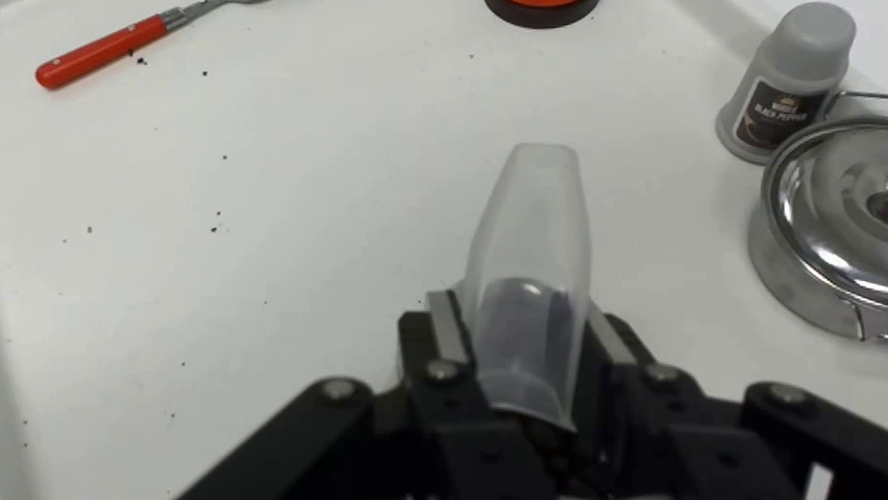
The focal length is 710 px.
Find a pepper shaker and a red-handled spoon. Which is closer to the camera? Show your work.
Pepper shaker: at (791, 75), depth ≈ 31.2 cm
Red-handled spoon: at (115, 41), depth ≈ 44.0 cm
Depths: 31.2 < 44.0
Answer: pepper shaker
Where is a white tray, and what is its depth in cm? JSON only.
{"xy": [94, 323], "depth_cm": 36.1}
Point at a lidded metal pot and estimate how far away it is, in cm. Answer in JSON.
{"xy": [875, 205], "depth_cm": 29.2}
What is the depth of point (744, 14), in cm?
38.8
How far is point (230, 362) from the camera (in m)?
0.34
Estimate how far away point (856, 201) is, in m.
0.29
